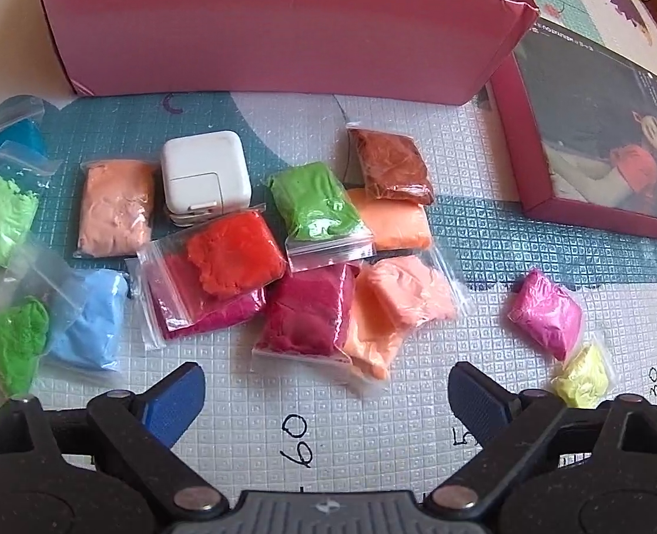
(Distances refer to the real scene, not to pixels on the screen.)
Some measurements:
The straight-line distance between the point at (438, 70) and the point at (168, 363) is 24.1 centimetres.
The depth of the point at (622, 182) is 29.3 centimetres.
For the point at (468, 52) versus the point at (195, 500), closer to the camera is the point at (195, 500).
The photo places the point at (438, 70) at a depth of 26.3 centimetres.
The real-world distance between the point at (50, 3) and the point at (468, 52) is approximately 24.3 centimetres.
